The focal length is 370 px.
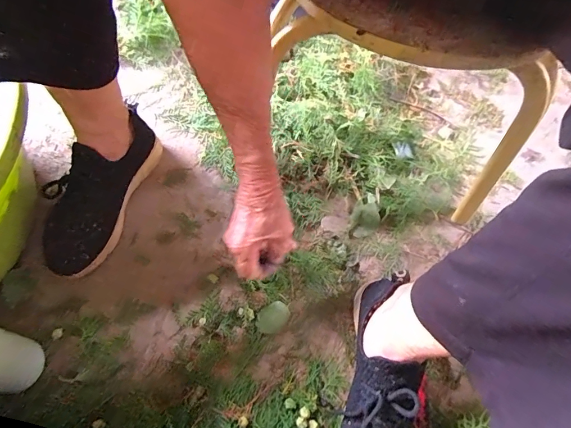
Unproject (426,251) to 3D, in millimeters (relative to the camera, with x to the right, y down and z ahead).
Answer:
(186, 50, 521)

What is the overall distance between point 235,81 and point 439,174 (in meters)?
0.38

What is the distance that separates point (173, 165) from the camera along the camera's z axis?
1.780 feet

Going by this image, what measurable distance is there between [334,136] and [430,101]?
218 millimetres

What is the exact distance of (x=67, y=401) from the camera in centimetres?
37.6

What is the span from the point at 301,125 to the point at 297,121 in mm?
12

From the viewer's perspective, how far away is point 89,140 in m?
0.41

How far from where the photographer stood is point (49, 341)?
1.325 ft

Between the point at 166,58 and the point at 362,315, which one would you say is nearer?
the point at 362,315

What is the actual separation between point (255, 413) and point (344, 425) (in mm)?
96

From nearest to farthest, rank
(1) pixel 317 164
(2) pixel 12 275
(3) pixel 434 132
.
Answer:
1. (2) pixel 12 275
2. (1) pixel 317 164
3. (3) pixel 434 132

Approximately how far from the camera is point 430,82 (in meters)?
0.67

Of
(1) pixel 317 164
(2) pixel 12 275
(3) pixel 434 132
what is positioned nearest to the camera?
(2) pixel 12 275

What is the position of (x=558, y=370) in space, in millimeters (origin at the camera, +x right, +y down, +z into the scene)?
(152, 88, 228)

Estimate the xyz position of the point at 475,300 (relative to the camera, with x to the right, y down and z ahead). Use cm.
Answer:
(12.6, 5.8, 26.6)

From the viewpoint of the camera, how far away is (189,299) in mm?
463

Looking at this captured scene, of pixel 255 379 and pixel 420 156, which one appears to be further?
pixel 420 156

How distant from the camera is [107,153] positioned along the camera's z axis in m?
0.43

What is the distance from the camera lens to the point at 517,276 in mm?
232

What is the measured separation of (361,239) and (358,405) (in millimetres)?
209

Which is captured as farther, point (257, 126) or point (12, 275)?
point (12, 275)

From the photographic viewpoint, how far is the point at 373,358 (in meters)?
0.38

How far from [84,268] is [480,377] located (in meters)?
0.42
